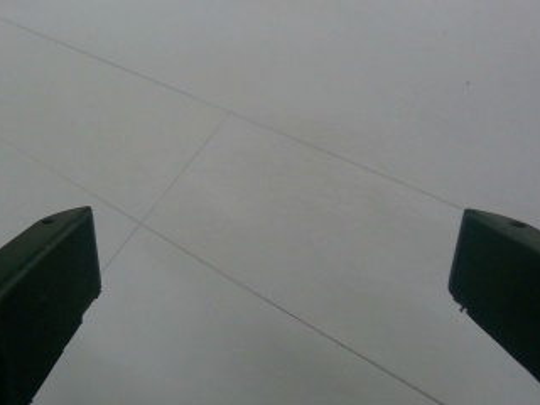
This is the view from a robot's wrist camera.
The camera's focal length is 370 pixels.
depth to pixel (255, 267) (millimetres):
191
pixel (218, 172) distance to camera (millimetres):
219
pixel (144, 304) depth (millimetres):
183
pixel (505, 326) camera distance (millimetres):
82
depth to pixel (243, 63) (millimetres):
262
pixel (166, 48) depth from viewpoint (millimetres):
274
